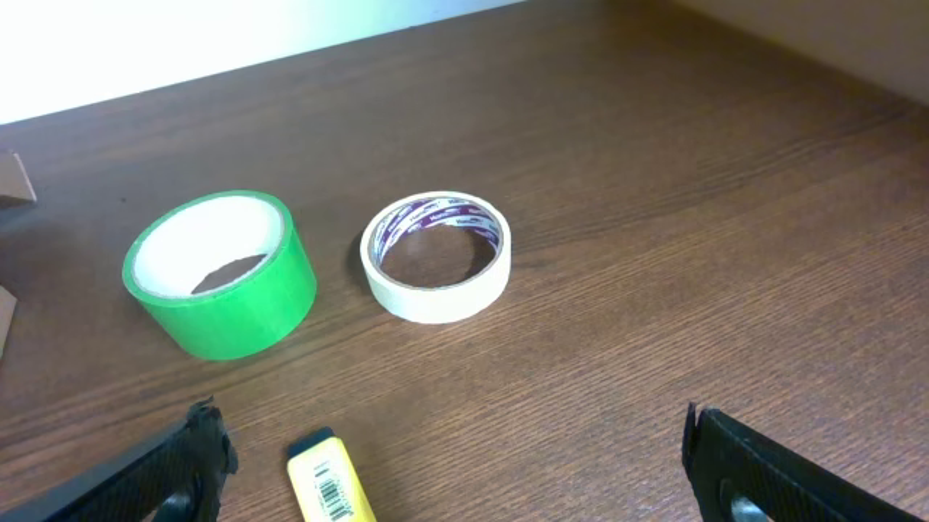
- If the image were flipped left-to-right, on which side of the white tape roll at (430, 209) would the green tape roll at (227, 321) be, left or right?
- Right
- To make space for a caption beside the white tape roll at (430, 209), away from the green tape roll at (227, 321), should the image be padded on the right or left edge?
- Right
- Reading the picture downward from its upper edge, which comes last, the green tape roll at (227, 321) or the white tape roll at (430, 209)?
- The green tape roll
